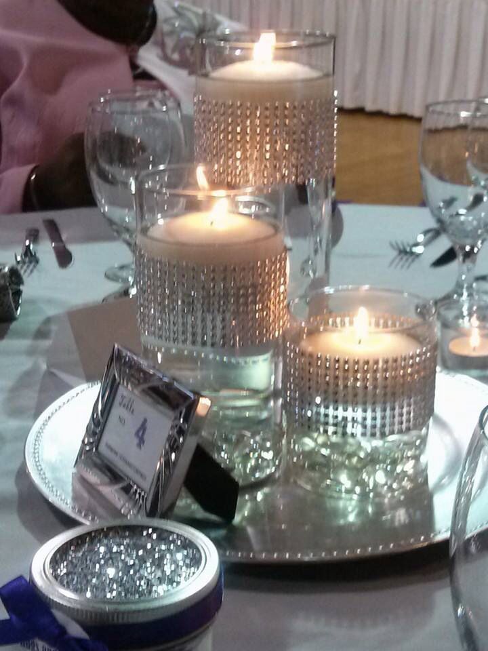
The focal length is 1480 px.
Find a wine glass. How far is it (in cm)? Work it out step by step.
Pixel: (129, 154)
Endpoints: (106, 277), (140, 89)
Size in pixels = sqrt((140 - 106)^2 + (277 - 89)^2) = 191 px
Physical size ≈ 14.8 cm
Depth = focal length * physical size / size in pixels = 1480 * 14.8 / 191 = 114.7 cm
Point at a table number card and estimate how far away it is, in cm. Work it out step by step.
Pixel: (139, 437)
Endpoints: (128, 516), (148, 365)
Size in pixels = sqrt((148 - 128)^2 + (516 - 365)^2) = 152 px
Physical size ≈ 8.0 cm
Depth = focal length * physical size / size in pixels = 1480 * 8.0 / 152 = 77.9 cm
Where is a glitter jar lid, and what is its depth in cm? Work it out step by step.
Pixel: (131, 578)
Endpoints: (30, 570), (220, 585)
Size in pixels = sqrt((220 - 30)^2 + (585 - 570)^2) = 191 px
Physical size ≈ 8.3 cm
Depth = focal length * physical size / size in pixels = 1480 * 8.3 / 191 = 64.3 cm
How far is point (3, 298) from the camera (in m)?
1.14
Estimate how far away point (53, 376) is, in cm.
103.1
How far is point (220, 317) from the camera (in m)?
0.82
